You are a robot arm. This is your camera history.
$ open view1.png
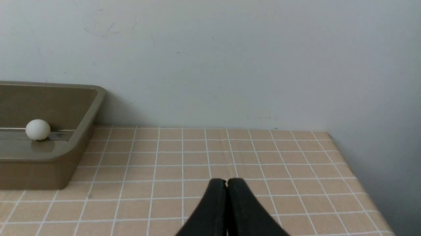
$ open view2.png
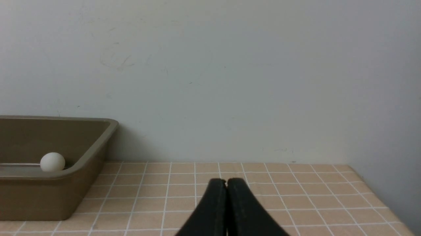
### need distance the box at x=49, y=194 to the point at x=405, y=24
They're about 64.0 centimeters apart.

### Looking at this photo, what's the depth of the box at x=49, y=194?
I'd estimate 39.1 centimeters.

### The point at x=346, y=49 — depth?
55.1 centimeters or so.

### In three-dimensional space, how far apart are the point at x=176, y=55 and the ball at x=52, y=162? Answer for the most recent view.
Around 29.6 centimeters.

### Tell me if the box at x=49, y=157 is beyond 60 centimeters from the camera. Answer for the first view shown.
no

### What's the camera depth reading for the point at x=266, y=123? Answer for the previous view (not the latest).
Around 65.0 centimeters.

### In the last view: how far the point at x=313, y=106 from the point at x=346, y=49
My estimate is 11.8 centimeters.

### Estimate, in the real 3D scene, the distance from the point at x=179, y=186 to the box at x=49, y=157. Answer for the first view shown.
Somewhere around 19.4 centimeters.

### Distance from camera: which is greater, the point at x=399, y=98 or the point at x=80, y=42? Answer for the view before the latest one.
The point at x=399, y=98.

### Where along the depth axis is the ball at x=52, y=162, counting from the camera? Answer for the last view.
Close to 54.1 centimeters.

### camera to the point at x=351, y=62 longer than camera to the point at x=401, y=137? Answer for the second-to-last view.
no

